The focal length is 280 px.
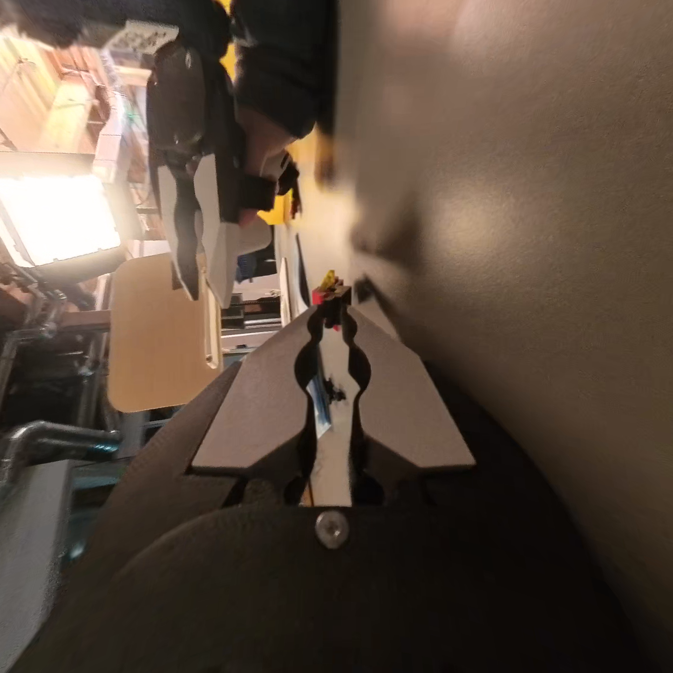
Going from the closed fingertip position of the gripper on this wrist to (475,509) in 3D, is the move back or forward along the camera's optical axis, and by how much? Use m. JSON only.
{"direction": "back", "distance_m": 0.095}

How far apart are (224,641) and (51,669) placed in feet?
0.08

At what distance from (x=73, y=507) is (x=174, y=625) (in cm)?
439.3

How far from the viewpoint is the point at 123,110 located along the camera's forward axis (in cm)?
457.1

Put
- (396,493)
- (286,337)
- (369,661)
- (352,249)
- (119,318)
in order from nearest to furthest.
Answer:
(369,661), (396,493), (286,337), (352,249), (119,318)

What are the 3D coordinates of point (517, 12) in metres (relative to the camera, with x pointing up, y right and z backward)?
(0.067, 0.037, -0.058)

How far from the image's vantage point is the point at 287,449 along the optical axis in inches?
2.67

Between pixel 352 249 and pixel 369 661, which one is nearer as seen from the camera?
pixel 369 661

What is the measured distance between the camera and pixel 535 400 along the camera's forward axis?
0.06 m

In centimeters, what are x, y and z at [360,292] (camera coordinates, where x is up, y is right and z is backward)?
(2.5, 1.4, -16.4)

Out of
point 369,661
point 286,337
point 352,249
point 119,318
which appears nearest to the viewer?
point 369,661

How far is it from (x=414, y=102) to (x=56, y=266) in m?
1.06

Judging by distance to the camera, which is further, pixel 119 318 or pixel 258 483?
pixel 119 318

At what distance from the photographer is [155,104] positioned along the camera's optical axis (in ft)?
0.64

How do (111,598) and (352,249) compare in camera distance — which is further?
(352,249)

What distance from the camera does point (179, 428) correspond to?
0.238 ft

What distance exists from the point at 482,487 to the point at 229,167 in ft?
0.68

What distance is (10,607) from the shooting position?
1.89 m

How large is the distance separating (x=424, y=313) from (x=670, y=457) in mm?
67

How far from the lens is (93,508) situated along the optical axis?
322.7 cm

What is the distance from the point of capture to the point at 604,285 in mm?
48

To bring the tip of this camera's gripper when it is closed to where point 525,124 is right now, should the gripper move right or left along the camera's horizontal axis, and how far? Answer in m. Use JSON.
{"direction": "right", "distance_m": 0.039}

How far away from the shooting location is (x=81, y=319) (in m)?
2.77

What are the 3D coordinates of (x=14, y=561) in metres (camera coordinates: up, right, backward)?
(-1.586, -2.265, -1.989)

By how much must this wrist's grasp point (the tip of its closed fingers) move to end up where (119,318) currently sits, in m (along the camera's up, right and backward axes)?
(0.024, -0.466, -0.455)

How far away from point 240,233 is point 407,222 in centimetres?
15.5

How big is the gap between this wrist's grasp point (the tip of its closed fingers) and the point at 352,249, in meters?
0.04
